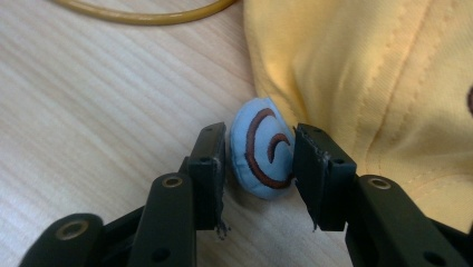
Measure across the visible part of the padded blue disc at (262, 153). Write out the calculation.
True size ≈ 4.2 cm
Opposite edges: (262, 98), (262, 197)
Apparent size = 197 - 98 = 99 px
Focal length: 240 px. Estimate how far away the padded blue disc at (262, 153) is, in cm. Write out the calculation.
Distance from the camera = focal length · true size / apparent size = 240 · 4.2 / 99 = 10.2 cm
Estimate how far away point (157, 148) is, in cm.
10.8
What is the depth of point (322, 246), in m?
0.113
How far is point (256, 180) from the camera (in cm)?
10.0
